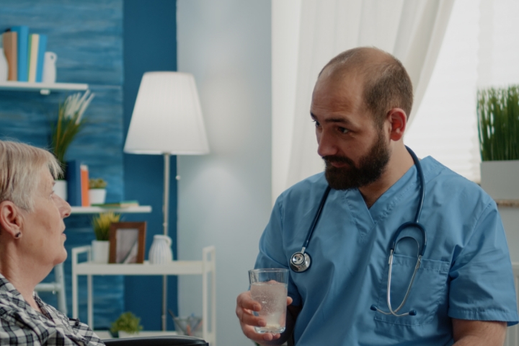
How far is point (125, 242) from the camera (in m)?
3.473
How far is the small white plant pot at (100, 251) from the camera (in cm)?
355.3
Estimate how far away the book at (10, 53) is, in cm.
361.3
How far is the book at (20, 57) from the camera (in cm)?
361.5
